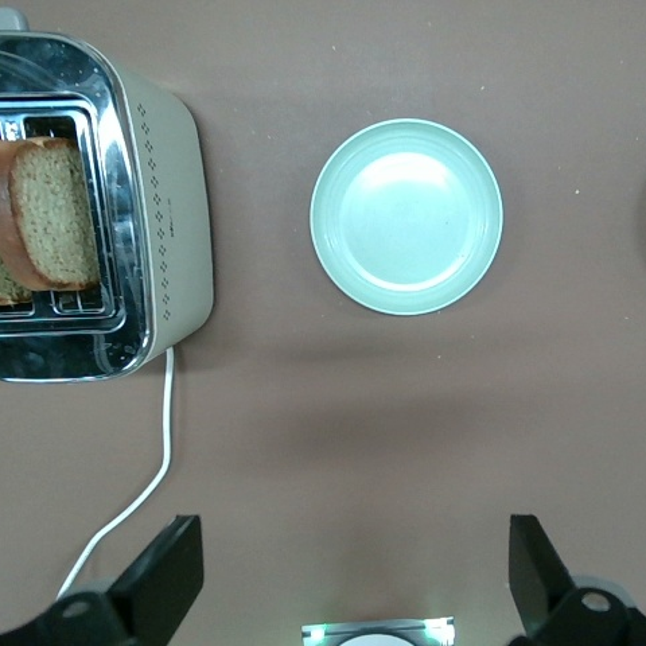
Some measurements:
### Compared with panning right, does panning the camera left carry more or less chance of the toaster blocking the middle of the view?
More.

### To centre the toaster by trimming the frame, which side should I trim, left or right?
Right.

